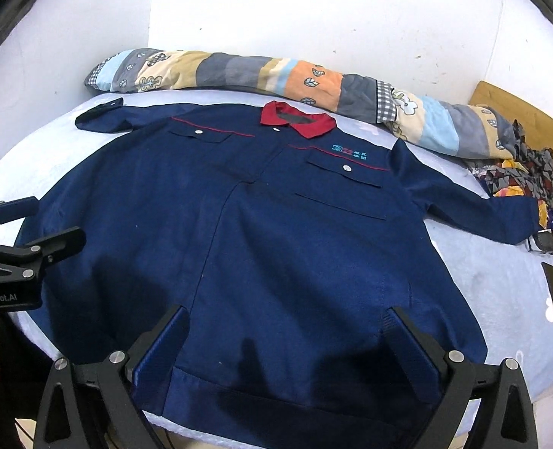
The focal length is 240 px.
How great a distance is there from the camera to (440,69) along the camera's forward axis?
835 mm

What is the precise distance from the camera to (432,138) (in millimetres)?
577

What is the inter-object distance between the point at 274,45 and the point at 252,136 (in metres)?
1.034

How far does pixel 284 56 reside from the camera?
1.015 metres

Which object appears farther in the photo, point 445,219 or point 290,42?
point 290,42

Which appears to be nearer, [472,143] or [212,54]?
[472,143]

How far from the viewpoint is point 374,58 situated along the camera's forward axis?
0.924 metres

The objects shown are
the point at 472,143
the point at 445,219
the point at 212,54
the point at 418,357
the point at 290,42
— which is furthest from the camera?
the point at 290,42

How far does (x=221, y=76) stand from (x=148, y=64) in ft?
1.076

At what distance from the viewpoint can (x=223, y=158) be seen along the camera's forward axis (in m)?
0.284

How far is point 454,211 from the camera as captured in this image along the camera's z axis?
12.54 inches

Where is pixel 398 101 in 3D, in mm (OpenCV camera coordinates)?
(374, -393, 584)

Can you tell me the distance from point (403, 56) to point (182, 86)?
1.093m

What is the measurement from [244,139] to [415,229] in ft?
0.881

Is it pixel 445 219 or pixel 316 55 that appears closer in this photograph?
pixel 445 219

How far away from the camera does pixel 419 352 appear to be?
65mm

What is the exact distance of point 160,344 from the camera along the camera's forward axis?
7.2 centimetres

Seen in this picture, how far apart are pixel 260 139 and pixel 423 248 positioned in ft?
0.895

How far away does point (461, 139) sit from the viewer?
1.749ft

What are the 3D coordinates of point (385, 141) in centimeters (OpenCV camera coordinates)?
(27.9, -21.8, 53.0)

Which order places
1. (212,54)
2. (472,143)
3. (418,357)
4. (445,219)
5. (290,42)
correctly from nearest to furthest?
(418,357) < (445,219) < (472,143) < (212,54) < (290,42)

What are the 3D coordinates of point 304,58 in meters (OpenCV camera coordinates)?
(0.137, -0.891, 1.006)

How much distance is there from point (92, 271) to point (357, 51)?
1351 millimetres
